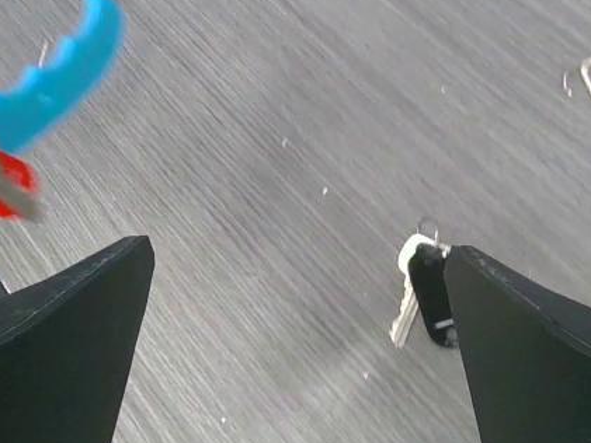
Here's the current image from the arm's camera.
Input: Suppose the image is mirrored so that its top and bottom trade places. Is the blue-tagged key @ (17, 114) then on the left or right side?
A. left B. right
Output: A
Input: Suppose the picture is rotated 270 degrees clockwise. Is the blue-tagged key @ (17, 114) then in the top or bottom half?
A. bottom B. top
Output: A
